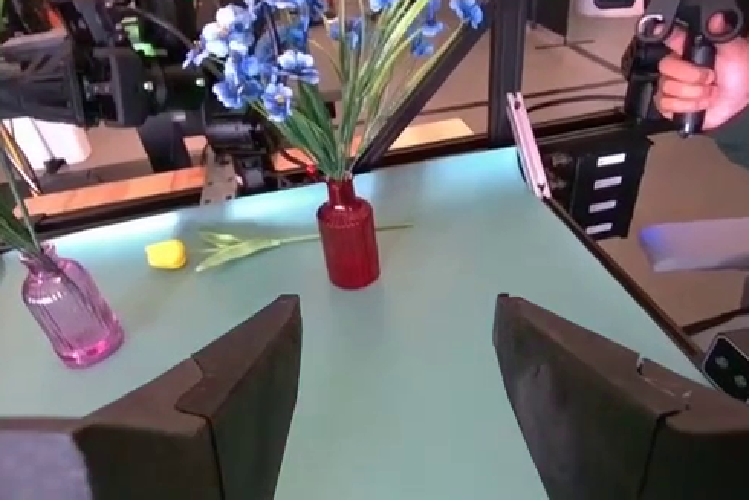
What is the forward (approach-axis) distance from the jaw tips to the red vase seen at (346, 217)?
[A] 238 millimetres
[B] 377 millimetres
B
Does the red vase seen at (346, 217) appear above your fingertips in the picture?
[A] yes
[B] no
A
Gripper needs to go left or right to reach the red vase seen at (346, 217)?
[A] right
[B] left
B
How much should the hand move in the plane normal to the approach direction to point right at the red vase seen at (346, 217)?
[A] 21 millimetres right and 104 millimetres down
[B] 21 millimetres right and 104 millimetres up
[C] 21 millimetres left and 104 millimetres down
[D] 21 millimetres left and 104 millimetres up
C
